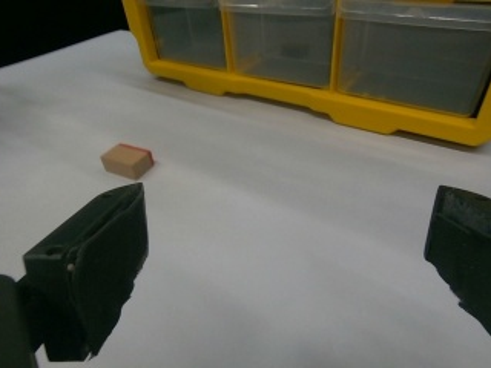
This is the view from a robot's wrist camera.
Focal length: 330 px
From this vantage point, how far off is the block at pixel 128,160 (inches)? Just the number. 10.5
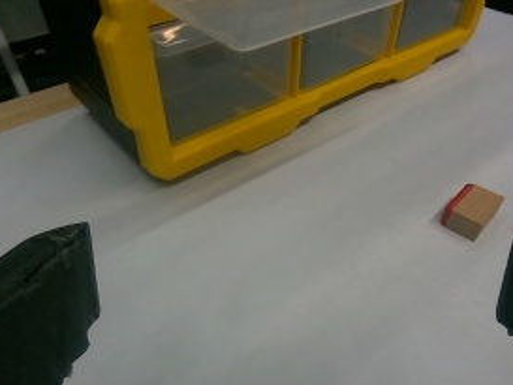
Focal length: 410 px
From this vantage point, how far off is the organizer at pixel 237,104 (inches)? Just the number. 11.7
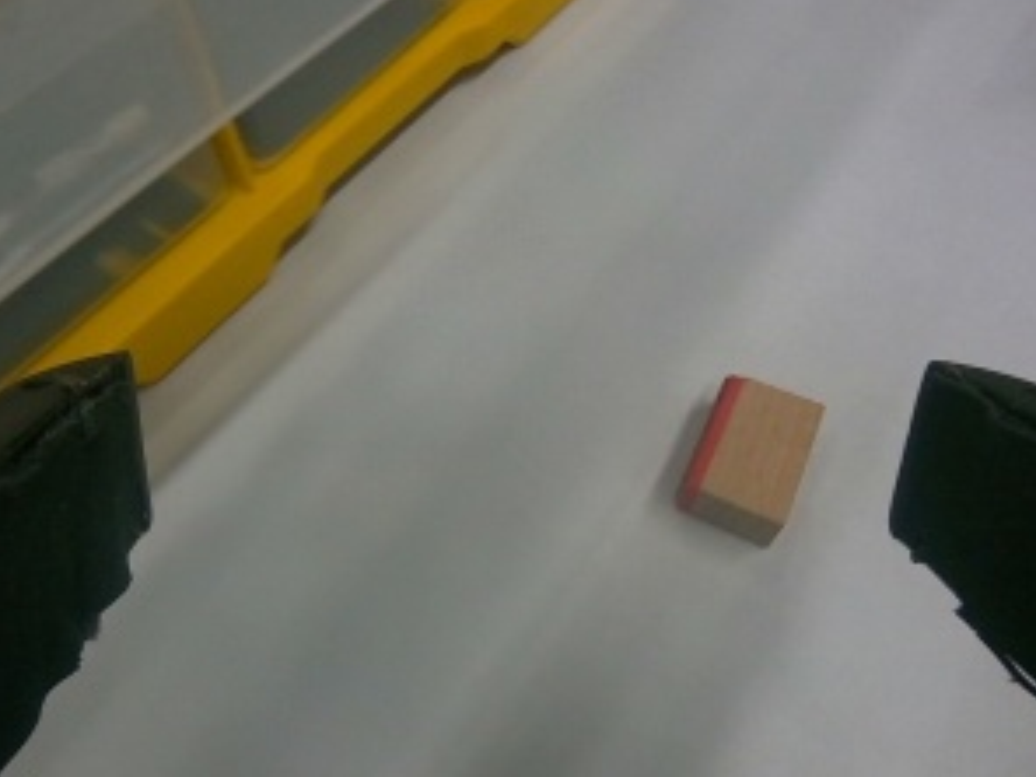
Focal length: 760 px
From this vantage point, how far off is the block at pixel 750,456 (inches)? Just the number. 7.1
